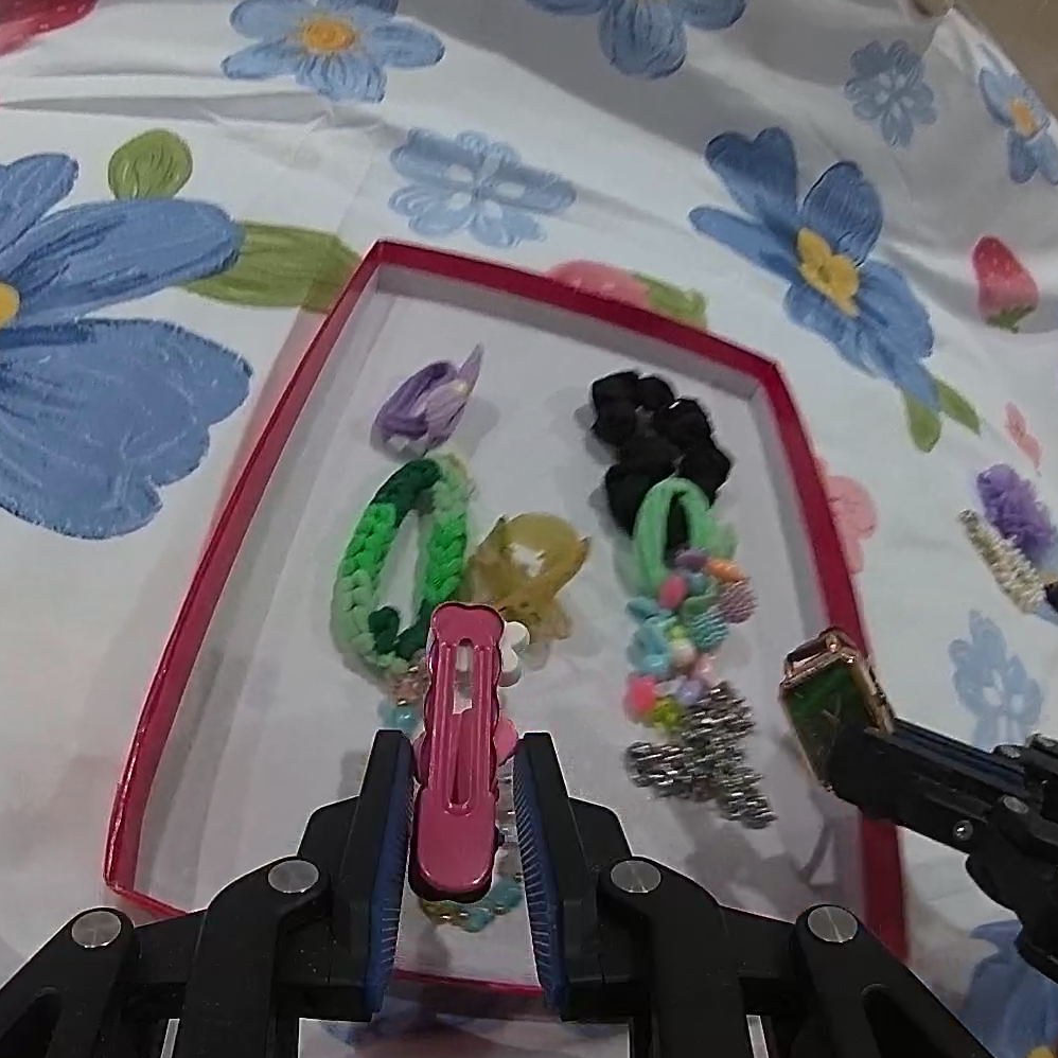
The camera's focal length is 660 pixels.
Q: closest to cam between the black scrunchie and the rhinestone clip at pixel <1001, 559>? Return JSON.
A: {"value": "black scrunchie"}
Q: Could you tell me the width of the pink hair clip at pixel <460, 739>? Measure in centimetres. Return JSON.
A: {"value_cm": 1.5}
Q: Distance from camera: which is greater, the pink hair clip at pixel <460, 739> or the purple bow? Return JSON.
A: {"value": "purple bow"}
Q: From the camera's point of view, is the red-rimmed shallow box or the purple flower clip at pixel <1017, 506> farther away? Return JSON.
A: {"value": "purple flower clip"}
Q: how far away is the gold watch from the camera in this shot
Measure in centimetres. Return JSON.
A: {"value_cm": 14.0}
